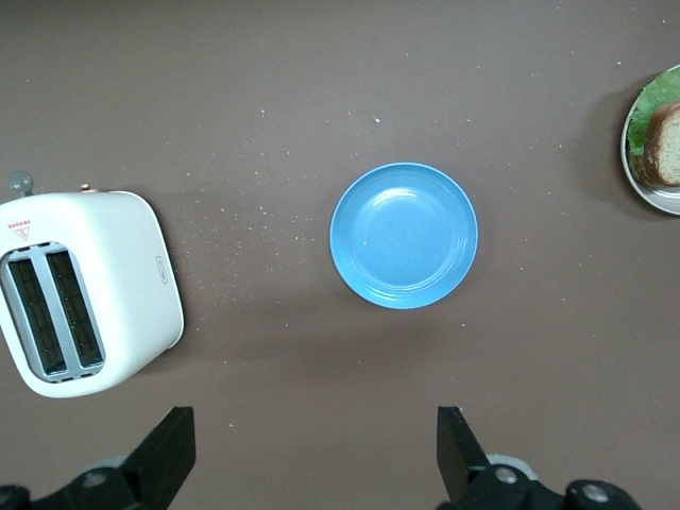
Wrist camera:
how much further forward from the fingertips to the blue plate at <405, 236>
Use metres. 0.410 metres forward.
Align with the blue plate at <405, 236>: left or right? The blue plate at <405, 236>? right.
